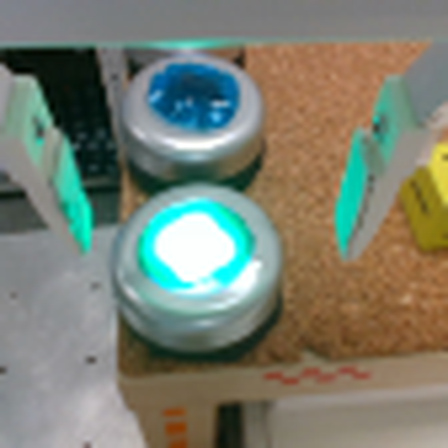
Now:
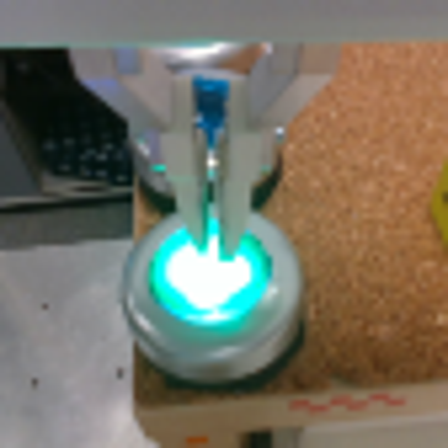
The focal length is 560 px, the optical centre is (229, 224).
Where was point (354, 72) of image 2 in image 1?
[334, 67]
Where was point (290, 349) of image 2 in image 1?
[268, 322]
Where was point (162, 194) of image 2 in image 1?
[152, 174]
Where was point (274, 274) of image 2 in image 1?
[257, 251]
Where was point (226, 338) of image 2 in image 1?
[209, 309]
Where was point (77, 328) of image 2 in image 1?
[49, 312]
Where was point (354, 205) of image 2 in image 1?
[330, 192]
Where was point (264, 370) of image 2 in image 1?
[242, 342]
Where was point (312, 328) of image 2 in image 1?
[286, 304]
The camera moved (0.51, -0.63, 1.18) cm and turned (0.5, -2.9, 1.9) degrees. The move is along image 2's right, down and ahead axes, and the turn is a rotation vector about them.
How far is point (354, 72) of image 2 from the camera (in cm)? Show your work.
Same point in image 1: (334, 67)
Lens distortion: small
Without the rotation = (334, 67) rotated by (-0.5, 2.9, -1.9) degrees = (358, 67)
Disparity in y = 67 − 72 = -5 px, too small to triangulate
Estimated depth ≈ 31.0 cm
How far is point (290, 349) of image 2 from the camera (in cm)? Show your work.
Same point in image 1: (268, 322)
Lens distortion: small
Without the rotation = (268, 322) rotated by (-0.5, 2.9, -1.9) degrees = (300, 326)
Disparity in y = 326 − 349 = -23 px
Pixels from centre = 326 − 224 = 102 px
Depth = (focal length × move down − pixels from centre × move ahead) ÷ disparity = (560 × (-0.63) − 102 × 1.18) ÷ (-23) = (-352.8 − 120.36) ÷ (-23) = -473.16 ÷ (-23) = 20.6 cm
